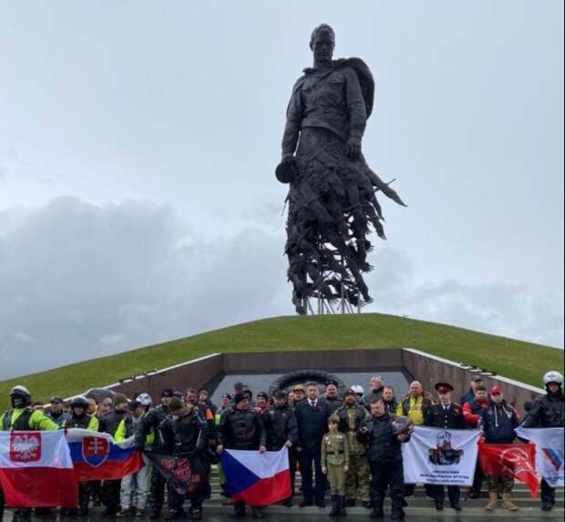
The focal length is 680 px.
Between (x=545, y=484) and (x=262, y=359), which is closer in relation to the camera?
(x=545, y=484)

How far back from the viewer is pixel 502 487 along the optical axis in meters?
8.75

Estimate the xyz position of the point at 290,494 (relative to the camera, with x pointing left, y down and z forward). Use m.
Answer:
(-0.10, 3.03, 8.82)

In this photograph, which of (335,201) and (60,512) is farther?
(335,201)

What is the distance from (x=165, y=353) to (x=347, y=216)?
41.9 ft

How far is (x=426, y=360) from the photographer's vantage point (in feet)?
59.3

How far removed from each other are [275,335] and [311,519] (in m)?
15.5

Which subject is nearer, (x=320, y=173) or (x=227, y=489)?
(x=227, y=489)

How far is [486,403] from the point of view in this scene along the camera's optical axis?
29.9 feet

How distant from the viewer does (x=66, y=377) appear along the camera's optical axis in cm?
1977

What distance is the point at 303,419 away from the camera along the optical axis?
8992 mm

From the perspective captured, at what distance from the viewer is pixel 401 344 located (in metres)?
21.4

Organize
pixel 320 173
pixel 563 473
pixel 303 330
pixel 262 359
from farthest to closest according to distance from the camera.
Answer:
1. pixel 320 173
2. pixel 303 330
3. pixel 262 359
4. pixel 563 473

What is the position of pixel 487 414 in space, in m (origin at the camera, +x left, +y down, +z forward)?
(-2.70, 2.03, 8.95)

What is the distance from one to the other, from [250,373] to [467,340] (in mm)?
7809

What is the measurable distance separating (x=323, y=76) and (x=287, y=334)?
13721mm

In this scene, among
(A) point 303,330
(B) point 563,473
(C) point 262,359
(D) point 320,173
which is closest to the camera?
(B) point 563,473

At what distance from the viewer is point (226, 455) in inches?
344

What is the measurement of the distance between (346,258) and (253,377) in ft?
42.3

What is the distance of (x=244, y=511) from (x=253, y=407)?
133cm

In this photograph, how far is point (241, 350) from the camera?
2161 cm

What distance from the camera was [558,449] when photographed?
27.9ft

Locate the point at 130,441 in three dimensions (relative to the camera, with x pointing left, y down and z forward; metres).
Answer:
(1.98, 2.35, 8.85)
